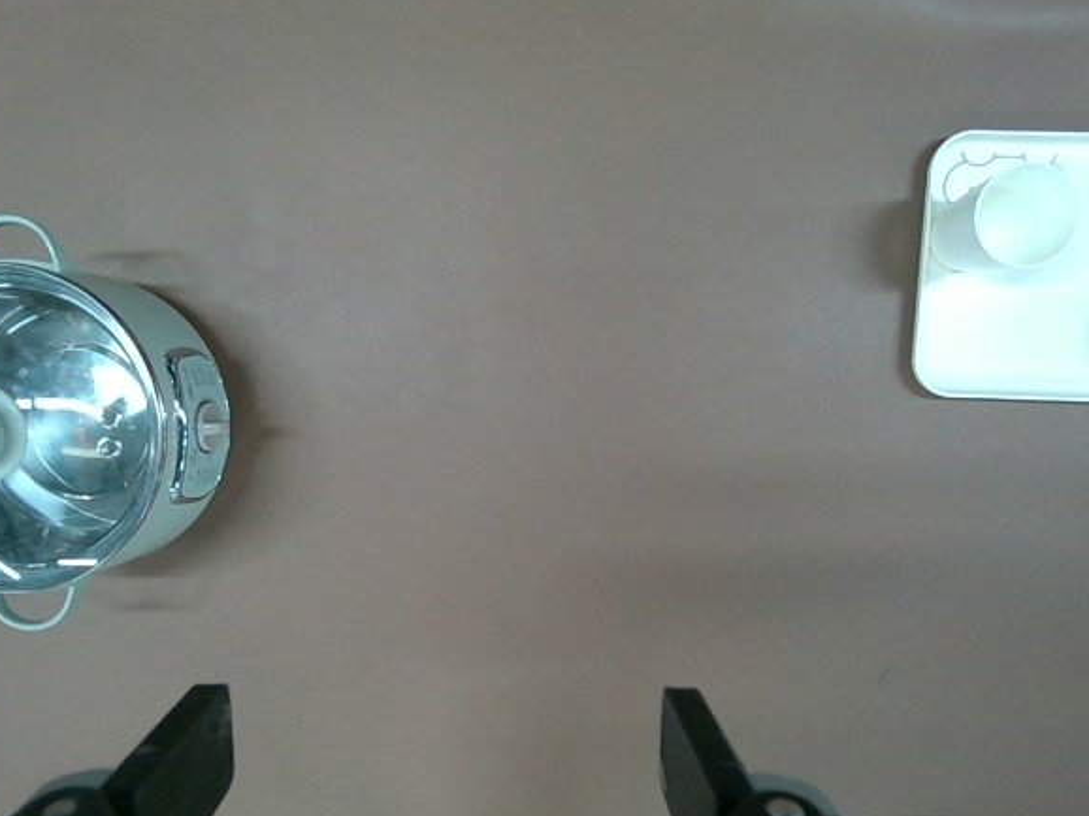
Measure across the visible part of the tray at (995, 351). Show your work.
True size ≈ 22.4 cm
Edges: (999, 130), (999, 398)
Apparent size = 398 - 130 = 268 px
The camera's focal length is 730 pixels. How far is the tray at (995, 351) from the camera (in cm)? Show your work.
Distance = focal length × true size / apparent size = 730 × 22.4 / 268 = 61.0 cm
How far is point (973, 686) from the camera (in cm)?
65.5
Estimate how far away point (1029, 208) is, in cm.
54.6
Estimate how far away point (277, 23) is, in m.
0.63
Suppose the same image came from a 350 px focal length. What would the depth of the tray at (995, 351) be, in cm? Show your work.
Distance = focal length × true size / apparent size = 350 × 22.4 / 268 = 29.3 cm
